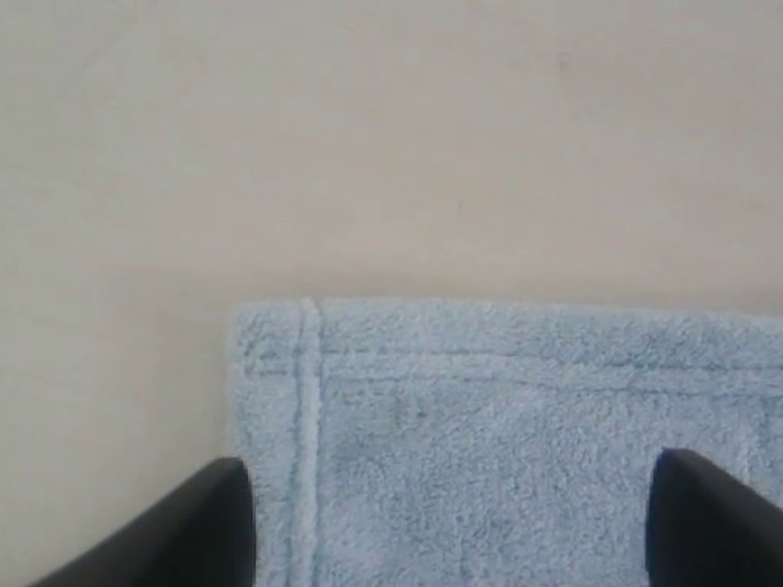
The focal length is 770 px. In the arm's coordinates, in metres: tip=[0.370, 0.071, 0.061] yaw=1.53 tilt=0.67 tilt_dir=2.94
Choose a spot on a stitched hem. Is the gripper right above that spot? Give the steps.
Stitched hem: at (308, 470)
Where the gripper would land: (419, 558)
Offset right in the image ≈ -0.029 m
Offset up in the image ≈ 0.022 m
Image right, in the arm's axes = (cos(yaw), sin(yaw)) = (cos(1.53), sin(1.53)) = (0.041, 0.999)
Image up, in the arm's axes = (-sin(yaw), cos(yaw)) = (-0.999, 0.041)
Move = offset right × image right + offset up × image up = -0.029 × (0.041, 0.999) + 0.022 × (-0.999, 0.041) = (-0.023, -0.028) m
New position = tip + move = (0.370, 0.071) + (-0.023, -0.028) = (0.347, 0.043) m
Length of the move = √((-0.023)² + (-0.028)²) = 0.036 m
Lined up (within 0.02 m)? 0.036 ≥ 0.02, so no
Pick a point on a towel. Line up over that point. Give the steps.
Towel: at (503, 500)
Where the gripper would land: (419, 558)
Offset right in the image ≈ 0.021 m
Offset up in the image ≈ 0.015 m
Image right, in the arm's axes = (cos(yaw), sin(yaw)) = (cos(1.53), sin(1.53)) = (0.041, 0.999)
Image up, in the arm's axes = (-sin(yaw), cos(yaw)) = (-0.999, 0.041)
Move = offset right × image right + offset up × image up = 0.021 × (0.041, 0.999) + 0.015 × (-0.999, 0.041) = (-0.014, 0.022) m
New position = tip + move = (0.370, 0.071) + (-0.014, 0.022) = (0.356, 0.093) m
Length of the move = √((-0.014)² + 0.022²) = 0.026 m
Lined up already (within 0.02 m)? 0.026 ≥ 0.02, so no
